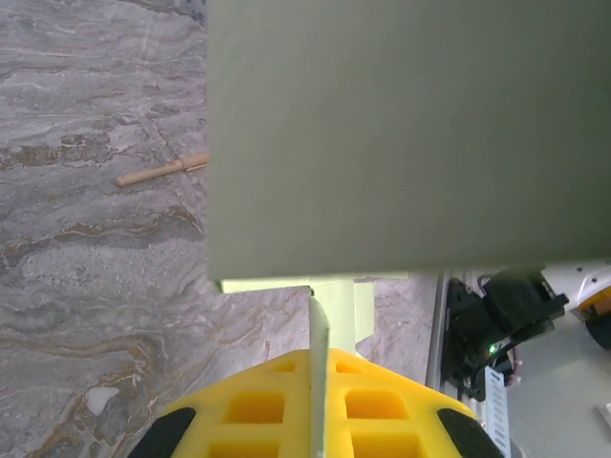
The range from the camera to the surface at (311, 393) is 6.8 centimeters.
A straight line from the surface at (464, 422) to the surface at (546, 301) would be 47.3 centimeters long.
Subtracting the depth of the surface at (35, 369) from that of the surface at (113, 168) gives 13.7 centimeters.
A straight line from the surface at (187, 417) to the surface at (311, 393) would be 2.1 centimeters long.
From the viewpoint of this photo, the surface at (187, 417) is 6.0 centimeters away.
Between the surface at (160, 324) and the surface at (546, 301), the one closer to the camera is the surface at (160, 324).
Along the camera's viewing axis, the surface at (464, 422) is 5.9 centimeters out.
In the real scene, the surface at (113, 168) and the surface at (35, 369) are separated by 21.7 centimeters, point to point.
